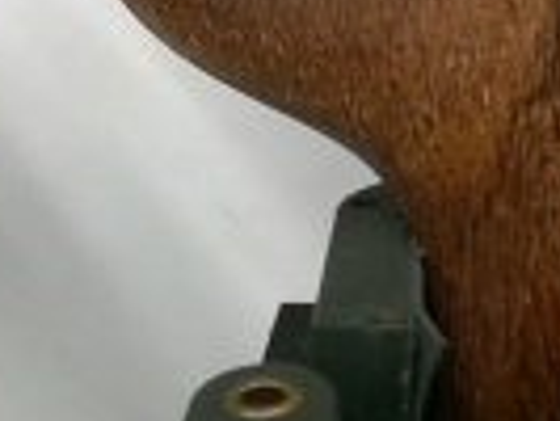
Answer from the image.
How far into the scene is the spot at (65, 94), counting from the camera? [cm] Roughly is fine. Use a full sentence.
From the lens, the spot at (65, 94) is about 24 cm away.
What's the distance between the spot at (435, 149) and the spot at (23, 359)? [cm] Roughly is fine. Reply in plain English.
Straight-line distance, the spot at (435, 149) to the spot at (23, 359): 13 cm.
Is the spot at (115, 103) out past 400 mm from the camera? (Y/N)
N
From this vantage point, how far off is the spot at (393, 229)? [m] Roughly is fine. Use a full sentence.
The camera is separated from the spot at (393, 229) by 0.09 m.
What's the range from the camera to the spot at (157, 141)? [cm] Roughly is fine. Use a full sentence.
Along the camera's viewing axis, the spot at (157, 141) is 23 cm out.
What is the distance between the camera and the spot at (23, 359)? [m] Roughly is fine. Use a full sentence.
The estimated depth of the spot at (23, 359) from the camera is 0.18 m.
